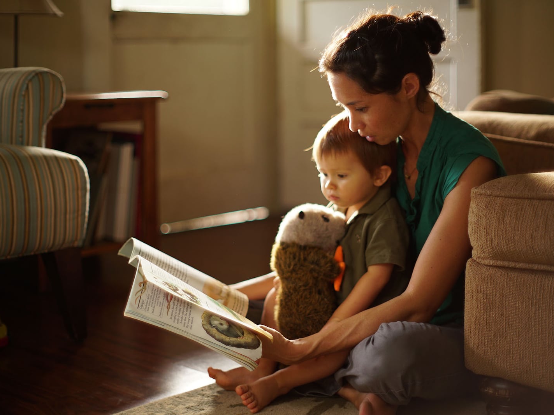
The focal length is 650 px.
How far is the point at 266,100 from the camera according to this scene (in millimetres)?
3221

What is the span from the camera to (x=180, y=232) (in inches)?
113

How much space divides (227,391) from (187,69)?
189 centimetres

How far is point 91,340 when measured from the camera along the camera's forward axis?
1600 millimetres

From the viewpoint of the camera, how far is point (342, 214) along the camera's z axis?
51.9 inches

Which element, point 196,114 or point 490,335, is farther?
point 196,114

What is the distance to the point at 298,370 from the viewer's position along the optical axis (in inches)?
48.2

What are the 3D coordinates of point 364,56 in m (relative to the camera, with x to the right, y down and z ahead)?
(0.15, -0.27, 1.15)

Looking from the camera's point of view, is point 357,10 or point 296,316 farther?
point 357,10

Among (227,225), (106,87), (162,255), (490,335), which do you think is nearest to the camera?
(490,335)

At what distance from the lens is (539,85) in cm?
269

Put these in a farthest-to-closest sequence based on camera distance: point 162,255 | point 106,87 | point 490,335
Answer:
point 106,87 > point 162,255 > point 490,335

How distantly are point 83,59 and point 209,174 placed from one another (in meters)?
0.79

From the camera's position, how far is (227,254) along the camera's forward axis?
8.15 feet

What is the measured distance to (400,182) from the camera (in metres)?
1.32

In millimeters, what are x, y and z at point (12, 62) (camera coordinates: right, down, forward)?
(-958, -524, 2341)

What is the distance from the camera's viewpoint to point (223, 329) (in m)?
1.02

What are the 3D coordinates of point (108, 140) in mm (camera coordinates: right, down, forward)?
(-565, -224, 2172)

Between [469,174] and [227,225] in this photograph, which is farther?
[227,225]

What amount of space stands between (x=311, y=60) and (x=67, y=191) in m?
1.80

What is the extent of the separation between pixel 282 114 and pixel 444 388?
222 cm

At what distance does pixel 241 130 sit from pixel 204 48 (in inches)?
17.1

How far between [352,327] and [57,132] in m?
1.55
